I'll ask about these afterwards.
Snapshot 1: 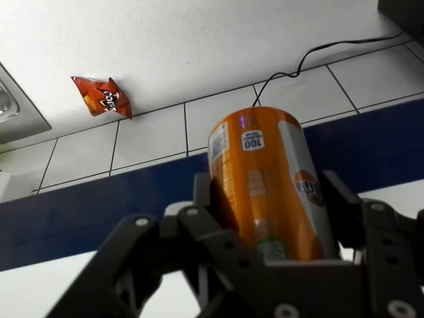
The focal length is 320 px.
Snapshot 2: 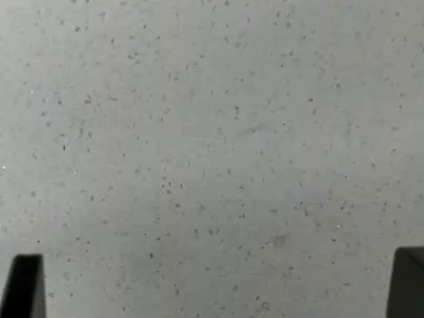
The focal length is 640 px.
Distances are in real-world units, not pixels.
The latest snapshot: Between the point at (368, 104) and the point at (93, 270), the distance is 7.7 inches.
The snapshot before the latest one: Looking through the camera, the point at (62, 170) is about 34.0 inches away.
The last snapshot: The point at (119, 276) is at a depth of 15.1 inches.
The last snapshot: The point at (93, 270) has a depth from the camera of 14.9 inches.
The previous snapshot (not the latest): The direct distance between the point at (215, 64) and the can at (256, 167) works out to 29.5 inches.
